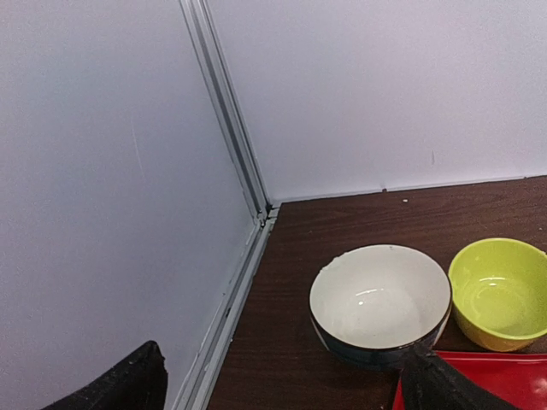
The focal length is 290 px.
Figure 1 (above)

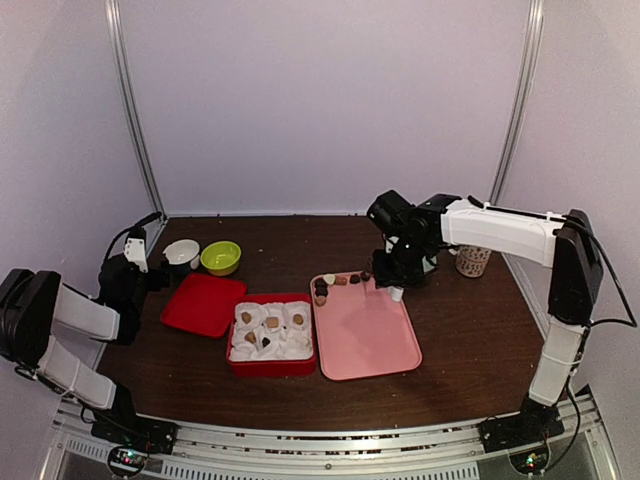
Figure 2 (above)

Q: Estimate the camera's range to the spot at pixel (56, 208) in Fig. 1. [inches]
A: 6.6 in
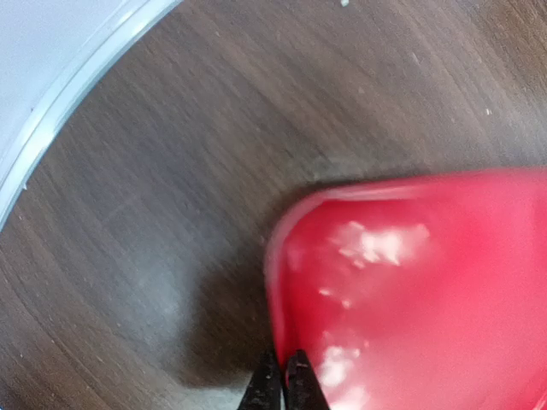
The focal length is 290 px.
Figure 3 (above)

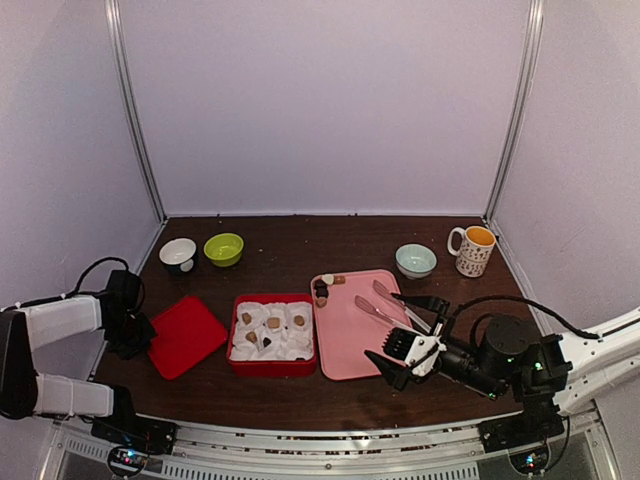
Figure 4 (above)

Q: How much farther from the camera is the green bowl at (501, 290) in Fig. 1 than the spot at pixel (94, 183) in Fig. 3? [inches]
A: 5.3 in
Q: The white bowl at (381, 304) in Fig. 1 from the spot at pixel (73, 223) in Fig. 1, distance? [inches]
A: 10.7 in
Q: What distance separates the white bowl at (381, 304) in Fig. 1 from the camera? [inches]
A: 9.7 in
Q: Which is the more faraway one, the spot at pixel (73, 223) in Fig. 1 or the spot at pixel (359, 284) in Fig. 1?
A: the spot at pixel (359, 284) in Fig. 1
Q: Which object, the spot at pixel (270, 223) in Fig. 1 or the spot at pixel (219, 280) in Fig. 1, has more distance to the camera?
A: the spot at pixel (270, 223) in Fig. 1
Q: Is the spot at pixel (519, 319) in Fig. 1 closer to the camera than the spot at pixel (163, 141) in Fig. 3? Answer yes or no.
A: no
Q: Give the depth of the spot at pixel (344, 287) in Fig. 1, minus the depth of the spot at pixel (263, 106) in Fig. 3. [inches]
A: 6.5 in
